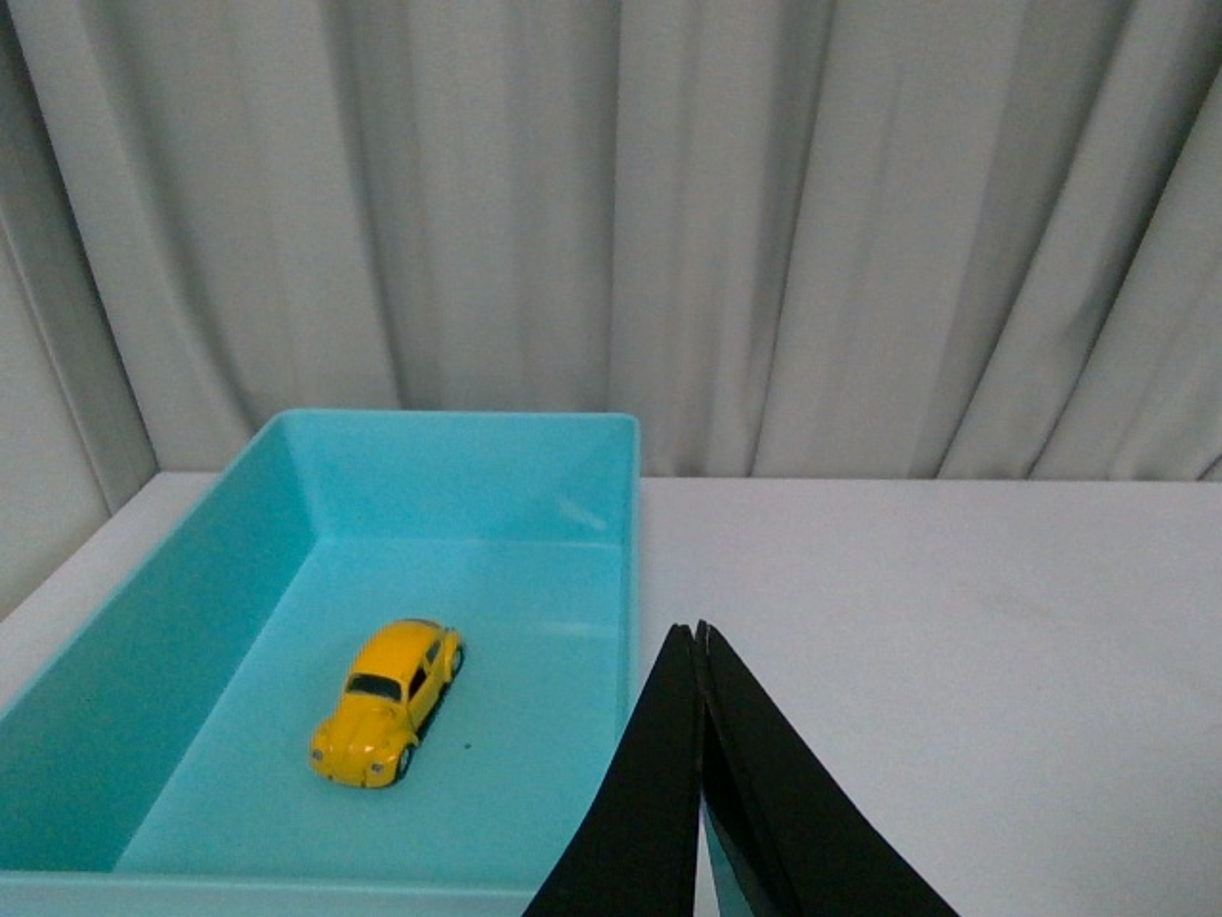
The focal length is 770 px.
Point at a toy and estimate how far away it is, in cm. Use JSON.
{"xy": [363, 746], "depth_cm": 36.6}
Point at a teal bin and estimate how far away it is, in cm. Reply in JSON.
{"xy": [163, 791], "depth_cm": 37.7}
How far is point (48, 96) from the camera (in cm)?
46.4
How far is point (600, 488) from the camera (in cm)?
53.3
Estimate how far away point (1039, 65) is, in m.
0.462
